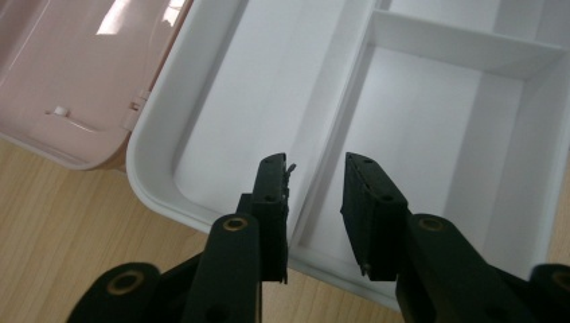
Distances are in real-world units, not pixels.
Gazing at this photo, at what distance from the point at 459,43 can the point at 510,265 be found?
3.54 inches

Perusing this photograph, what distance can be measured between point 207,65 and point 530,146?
0.146 metres

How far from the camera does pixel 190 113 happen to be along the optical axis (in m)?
0.146

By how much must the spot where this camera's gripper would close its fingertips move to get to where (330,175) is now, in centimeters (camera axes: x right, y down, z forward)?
(1.1, -0.1, 2.1)

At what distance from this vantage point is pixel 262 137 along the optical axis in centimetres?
14.2

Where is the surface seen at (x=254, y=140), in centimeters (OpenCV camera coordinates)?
(-1.5, -1.0, 14.2)

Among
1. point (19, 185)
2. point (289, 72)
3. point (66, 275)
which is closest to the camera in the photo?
point (289, 72)

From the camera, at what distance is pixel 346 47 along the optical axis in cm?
14.4

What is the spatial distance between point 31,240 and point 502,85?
37.0cm

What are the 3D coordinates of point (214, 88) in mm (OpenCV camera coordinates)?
(-37, -38, 151)

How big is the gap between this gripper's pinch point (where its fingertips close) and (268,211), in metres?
0.041

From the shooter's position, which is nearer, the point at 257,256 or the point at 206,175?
the point at 257,256

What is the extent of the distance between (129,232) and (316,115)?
0.205 meters

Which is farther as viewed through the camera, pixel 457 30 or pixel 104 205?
pixel 104 205

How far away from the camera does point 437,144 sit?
0.428 feet

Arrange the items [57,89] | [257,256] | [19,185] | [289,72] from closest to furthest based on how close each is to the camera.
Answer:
[257,256], [289,72], [57,89], [19,185]

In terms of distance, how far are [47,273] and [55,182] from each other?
3.20 inches

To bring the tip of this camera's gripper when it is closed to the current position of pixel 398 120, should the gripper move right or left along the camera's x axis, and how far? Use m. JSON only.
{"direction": "right", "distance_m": 0.043}

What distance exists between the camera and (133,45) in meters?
0.185

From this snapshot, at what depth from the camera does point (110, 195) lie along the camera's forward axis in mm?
261

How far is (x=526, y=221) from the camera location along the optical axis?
103 millimetres

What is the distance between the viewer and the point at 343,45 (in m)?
0.144

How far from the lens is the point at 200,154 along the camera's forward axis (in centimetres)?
14.5

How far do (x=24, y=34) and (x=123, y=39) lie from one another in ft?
0.247

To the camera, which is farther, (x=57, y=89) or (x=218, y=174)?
(x=57, y=89)

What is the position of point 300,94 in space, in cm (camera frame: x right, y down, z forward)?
(0.7, -3.3, 14.4)

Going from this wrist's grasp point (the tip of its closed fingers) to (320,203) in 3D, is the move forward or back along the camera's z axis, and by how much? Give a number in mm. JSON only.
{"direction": "forward", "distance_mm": 19}
